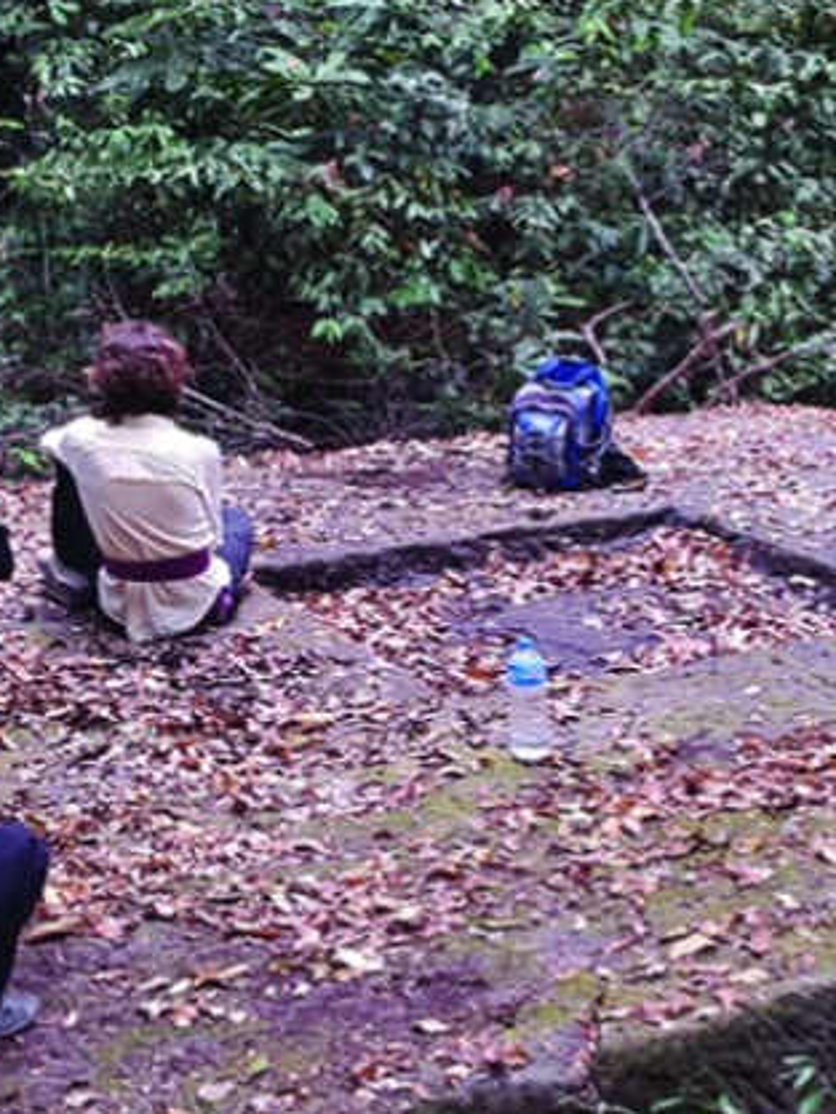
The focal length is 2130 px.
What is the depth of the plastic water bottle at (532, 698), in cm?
589.1
